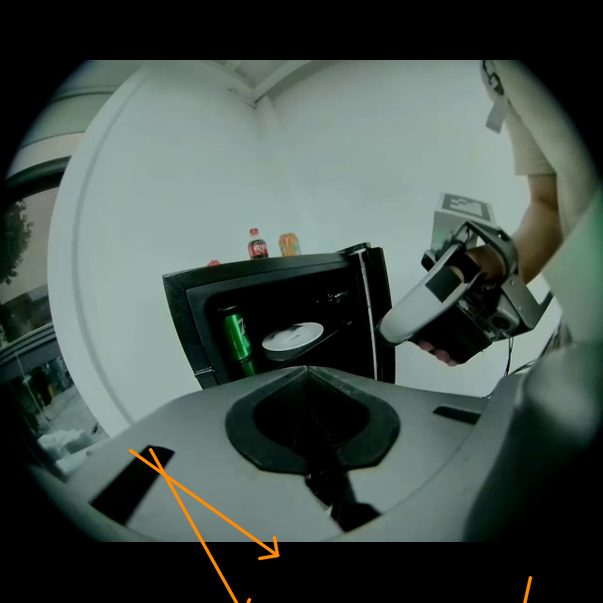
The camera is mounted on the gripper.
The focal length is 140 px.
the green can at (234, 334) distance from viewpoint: 26.4 centimetres
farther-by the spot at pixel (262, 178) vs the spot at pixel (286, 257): 42.7 centimetres
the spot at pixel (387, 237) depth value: 56.2 centimetres
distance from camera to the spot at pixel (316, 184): 65.1 centimetres
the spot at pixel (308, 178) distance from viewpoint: 65.9 centimetres
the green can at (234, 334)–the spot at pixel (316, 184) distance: 82.2 centimetres
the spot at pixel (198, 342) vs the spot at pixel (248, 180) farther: the spot at pixel (248, 180)
